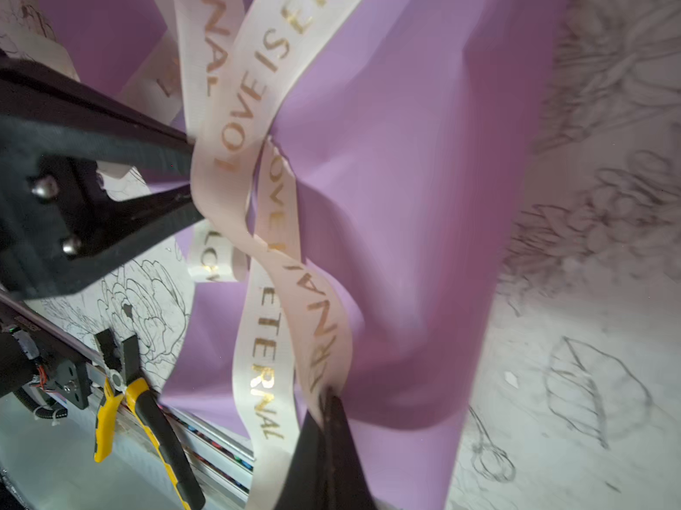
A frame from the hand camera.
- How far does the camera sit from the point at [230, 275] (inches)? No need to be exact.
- 5 inches
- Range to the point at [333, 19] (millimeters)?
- 102 millimeters
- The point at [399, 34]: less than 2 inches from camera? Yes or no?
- No
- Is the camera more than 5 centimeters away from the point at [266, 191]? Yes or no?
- Yes
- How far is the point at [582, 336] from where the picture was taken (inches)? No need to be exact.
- 5 inches
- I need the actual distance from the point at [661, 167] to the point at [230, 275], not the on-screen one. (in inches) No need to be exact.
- 6 inches
